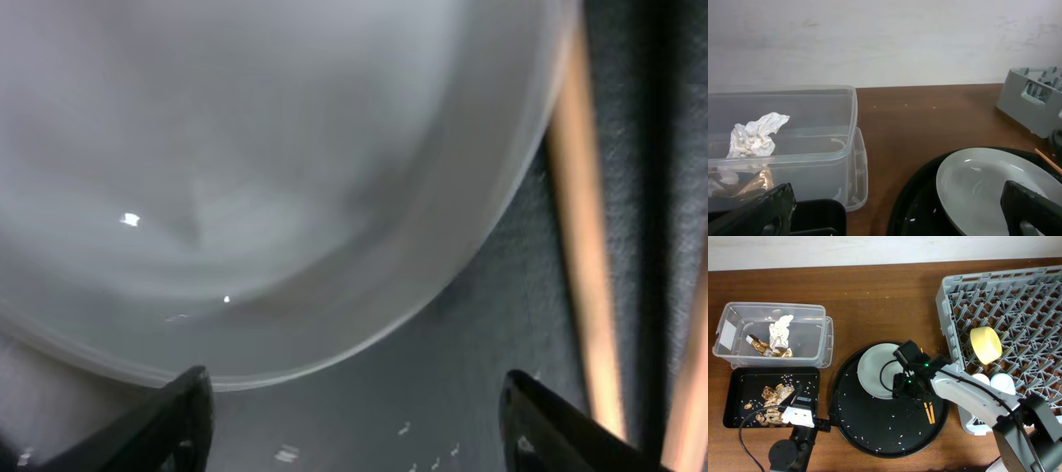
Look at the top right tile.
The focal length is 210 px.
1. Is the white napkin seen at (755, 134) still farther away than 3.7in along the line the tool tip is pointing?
Yes.
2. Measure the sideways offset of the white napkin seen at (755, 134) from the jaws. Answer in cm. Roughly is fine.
Should be 22cm to the left.
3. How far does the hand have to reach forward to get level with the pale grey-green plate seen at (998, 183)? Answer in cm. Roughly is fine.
Close to 18cm.
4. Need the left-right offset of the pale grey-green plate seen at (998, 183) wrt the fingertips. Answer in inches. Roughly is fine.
Should be 6in to the right.
